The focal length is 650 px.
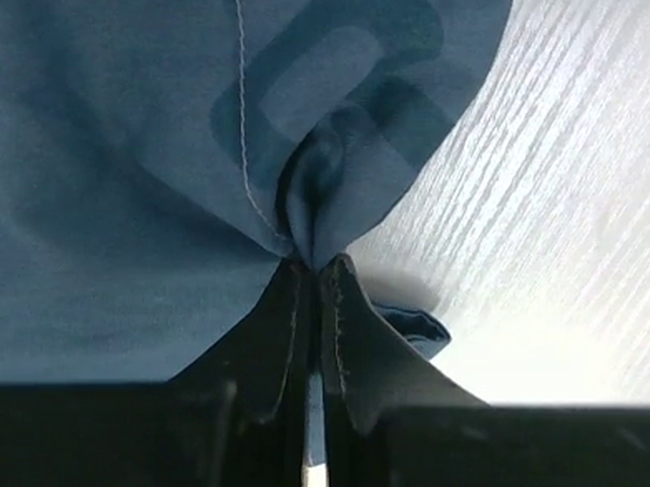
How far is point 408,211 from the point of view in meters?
0.137

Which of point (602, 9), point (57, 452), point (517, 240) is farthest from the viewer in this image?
point (517, 240)

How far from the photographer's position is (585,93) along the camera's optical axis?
0.398ft

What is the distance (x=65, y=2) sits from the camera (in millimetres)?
113

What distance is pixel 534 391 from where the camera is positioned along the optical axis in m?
0.166

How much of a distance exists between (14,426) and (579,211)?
124 mm

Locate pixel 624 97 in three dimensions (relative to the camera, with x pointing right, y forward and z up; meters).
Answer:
(0.057, 0.122, 0.028)

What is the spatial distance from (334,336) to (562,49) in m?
0.067

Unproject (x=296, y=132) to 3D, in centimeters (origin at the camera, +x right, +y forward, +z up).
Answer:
(-0.6, 12.5, 2.2)

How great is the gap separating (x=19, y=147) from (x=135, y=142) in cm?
2.3

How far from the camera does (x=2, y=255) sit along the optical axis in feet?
0.463

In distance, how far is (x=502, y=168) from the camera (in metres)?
0.130

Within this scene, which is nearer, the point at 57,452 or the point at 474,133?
the point at 57,452

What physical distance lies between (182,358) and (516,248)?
81 millimetres

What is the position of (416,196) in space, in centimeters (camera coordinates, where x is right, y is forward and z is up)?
(1.9, 13.4, 1.0)

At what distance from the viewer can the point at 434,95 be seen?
12.1 cm

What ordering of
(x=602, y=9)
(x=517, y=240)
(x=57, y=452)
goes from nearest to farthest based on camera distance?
(x=57, y=452), (x=602, y=9), (x=517, y=240)

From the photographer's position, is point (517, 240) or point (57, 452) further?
point (517, 240)

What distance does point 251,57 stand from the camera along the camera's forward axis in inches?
4.67

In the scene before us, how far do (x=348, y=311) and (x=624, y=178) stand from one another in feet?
0.217

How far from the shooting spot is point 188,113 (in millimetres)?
124

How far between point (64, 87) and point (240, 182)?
0.039m
